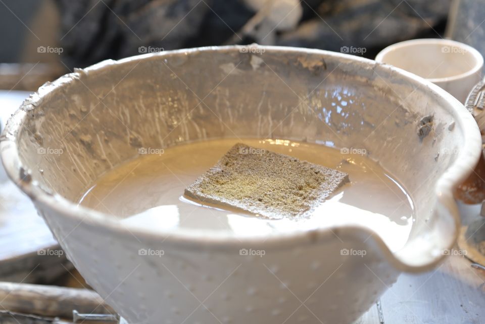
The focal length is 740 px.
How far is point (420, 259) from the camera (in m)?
0.39
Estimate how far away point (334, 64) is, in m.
0.57
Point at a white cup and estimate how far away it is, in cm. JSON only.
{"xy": [438, 63], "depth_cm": 63.8}
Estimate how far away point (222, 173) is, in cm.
55.7
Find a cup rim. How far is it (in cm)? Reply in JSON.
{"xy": [441, 42], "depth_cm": 61.9}
